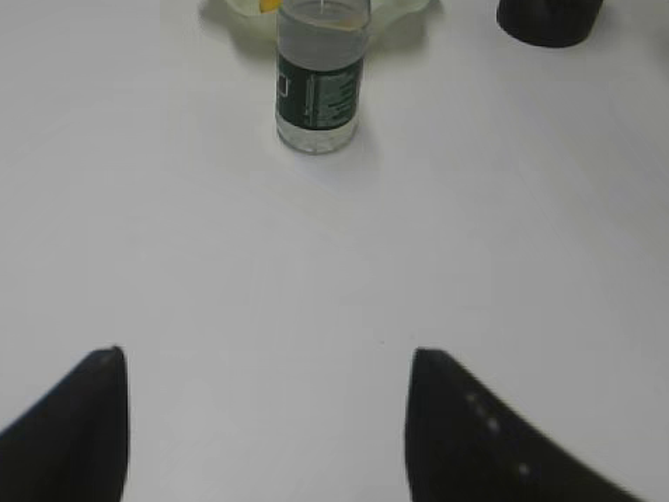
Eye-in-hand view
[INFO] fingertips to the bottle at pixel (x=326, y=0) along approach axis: 0.33 meters
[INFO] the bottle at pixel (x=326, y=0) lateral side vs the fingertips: right
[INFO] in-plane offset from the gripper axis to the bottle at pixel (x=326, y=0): right: 0.04 meters; up: 0.04 meters
